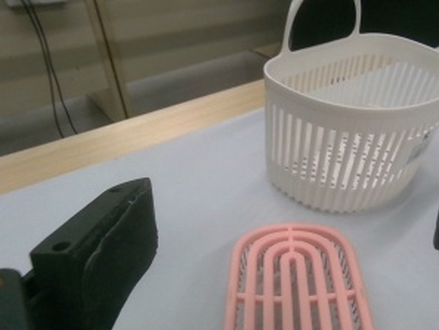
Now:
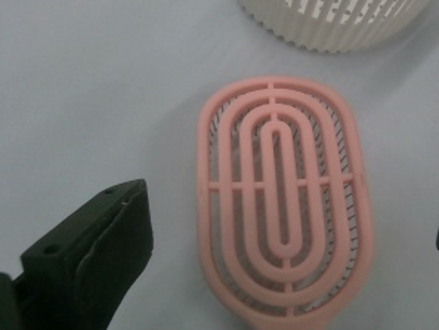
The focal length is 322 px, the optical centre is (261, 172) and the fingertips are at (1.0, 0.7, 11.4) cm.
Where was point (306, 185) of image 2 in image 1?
[317, 300]
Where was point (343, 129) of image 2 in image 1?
[346, 257]
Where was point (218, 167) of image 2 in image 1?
[245, 284]
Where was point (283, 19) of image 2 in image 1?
[300, 188]
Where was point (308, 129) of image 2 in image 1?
[318, 258]
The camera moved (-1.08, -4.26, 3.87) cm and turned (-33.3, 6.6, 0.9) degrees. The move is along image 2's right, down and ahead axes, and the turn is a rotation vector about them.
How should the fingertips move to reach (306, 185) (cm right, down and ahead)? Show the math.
Same point in image 1: (317, 300)
Lens distortion: small
With the camera's turn undone = (317, 300) rotated by (33.3, -6.6, -0.9) degrees = (277, 105)
Parallax in y = 105 - 185 = -80 px
Pixels from centre = 105 - 172 = -67 px
Depth = (focal length × move down - pixels from centre × move ahead) / parallax = (322 × (-4.26) - (-67) × 3.87) / (-80) = (-1371.72 - (-259.29)) / (-80) = -1112.43 / (-80) = 13.9 cm
Right of the camera = (x - centre x) × depth / focal length = (306 - 261) × 13.9 / 322 = 1.9 cm
Down from the camera = (y - centre y) × depth / focal length = (185 - 172) × 13.9 / 322 = 0.6 cm
Offset = (right, down, depth) - fingertips = (1.9, 0.6, 13.9) - (1.0, 0.7, 11.4) = (0.9, -0.1, 2.5) cm
Between the fingers? no
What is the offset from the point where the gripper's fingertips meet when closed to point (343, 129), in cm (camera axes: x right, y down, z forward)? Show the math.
Same point in image 1: (346, 257)
Lens distortion: small
With the camera's turn undone = (346, 257) rotated by (33.3, -6.6, -0.9) degrees = (307, 63)
Parallax in y = 63 - 129 = -66 px
Pixels from centre = 63 - 172 = -109 px
Depth = (focal length × move down - pixels from centre × move ahead) / parallax = (322 × (-4.26) - (-109) × 3.87) / (-66) = (-1371.72 - (-421.83)) / (-66) = -949.89 / (-66) = 14.4 cm
Right of the camera = (x - centre x) × depth / focal length = (343 - 261) × 14.4 / 322 = 3.7 cm
Down from the camera = (y - centre y) × depth / focal length = (129 - 172) × 14.4 / 322 = -1.9 cm
Offset = (right, down, depth) - fingertips = (3.7, -1.9, 14.4) - (1.0, 0.7, 11.4) = (2.7, -2.6, 3.0) cm
Between the fingers? no
